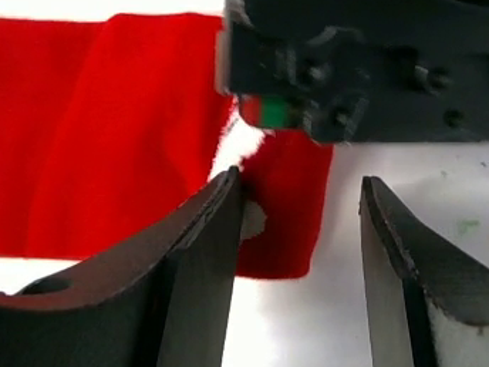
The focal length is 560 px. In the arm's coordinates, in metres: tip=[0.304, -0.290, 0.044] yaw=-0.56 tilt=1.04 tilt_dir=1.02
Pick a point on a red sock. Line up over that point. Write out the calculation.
Red sock: at (29, 137)
Where the gripper would land: (301, 185)
Gap right in the image ≈ -0.089 m
Gap up in the image ≈ 0.015 m
Image right, in the arm's axes = (cos(yaw), sin(yaw)) = (cos(-0.56), sin(-0.56)) = (0.847, -0.531)
Image up, in the arm's axes = (-sin(yaw), cos(yaw)) = (0.531, 0.847)
Move = gap right × image right + gap up × image up = -0.089 × (0.847, -0.531) + 0.015 × (0.531, 0.847) = (-0.067, 0.060) m
New position = tip + move = (0.304, -0.290) + (-0.067, 0.060) = (0.237, -0.230) m
Distance to move = √((-0.067)² + 0.060²) = 0.090 m
Already lined up (within 0.02 m)? 0.090 ≥ 0.02, so no
